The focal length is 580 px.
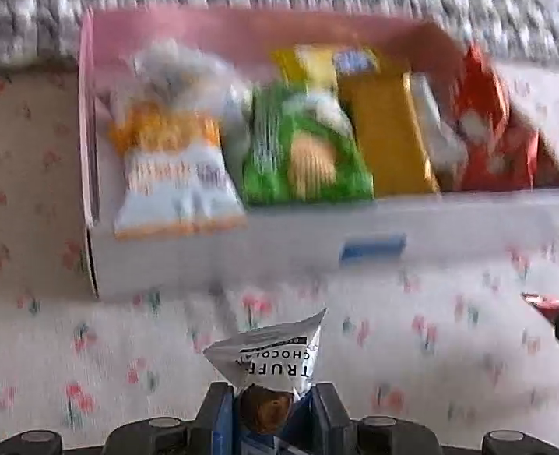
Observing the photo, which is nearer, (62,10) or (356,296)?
(356,296)

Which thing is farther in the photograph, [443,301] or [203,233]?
[443,301]

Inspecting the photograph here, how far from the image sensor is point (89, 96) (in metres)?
0.287

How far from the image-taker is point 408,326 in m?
0.251

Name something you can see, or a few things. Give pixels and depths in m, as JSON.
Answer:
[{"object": "small silver-and-blue chocolate truffle wrapper", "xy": [268, 419], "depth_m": 0.131}, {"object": "green packet", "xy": [304, 154], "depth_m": 0.241}, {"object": "orange-and-white bag", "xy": [175, 158], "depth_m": 0.231}, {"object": "snack box", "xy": [245, 248], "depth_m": 0.238}, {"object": "gold bar", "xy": [389, 139], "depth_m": 0.282}]

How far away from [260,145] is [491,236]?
127 millimetres

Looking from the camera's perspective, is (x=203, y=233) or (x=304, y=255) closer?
(x=203, y=233)

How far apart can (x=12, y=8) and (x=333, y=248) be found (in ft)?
0.892

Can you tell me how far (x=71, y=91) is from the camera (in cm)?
34.9

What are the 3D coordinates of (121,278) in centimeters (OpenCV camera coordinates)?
(-6.5, 2.1, 23.3)

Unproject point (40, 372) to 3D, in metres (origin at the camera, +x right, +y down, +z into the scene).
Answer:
(-0.095, 0.057, 0.211)

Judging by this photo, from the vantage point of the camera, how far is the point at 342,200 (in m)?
0.242

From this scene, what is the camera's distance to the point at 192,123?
10.00 inches

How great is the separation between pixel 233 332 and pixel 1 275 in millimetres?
111

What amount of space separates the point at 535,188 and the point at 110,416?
0.777 ft

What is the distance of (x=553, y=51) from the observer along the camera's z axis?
18.91 inches

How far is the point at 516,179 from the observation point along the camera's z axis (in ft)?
0.856

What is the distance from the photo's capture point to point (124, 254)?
223 mm
